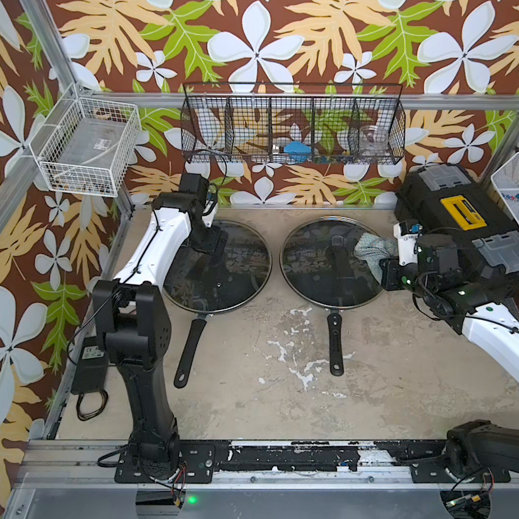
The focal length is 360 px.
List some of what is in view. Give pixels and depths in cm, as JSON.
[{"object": "black wire basket", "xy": [271, 122], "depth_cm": 99.7}, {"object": "blue object in basket", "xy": [299, 150], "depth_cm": 96.2}, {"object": "black base rail", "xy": [178, 464], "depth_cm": 69.6}]
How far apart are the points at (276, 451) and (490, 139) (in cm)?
102.6
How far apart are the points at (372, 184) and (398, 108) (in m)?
0.31
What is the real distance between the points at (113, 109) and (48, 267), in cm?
42.7
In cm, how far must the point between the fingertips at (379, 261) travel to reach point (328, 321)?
19.4
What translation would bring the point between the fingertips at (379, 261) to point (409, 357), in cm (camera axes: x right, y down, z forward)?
9.5, 24.8, 6.8
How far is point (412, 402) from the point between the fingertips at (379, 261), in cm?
33.5
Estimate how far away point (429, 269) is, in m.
0.64
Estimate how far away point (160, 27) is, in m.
0.83
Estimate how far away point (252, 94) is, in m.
0.94
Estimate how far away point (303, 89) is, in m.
0.95
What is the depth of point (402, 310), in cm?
98.6
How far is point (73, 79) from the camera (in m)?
0.90
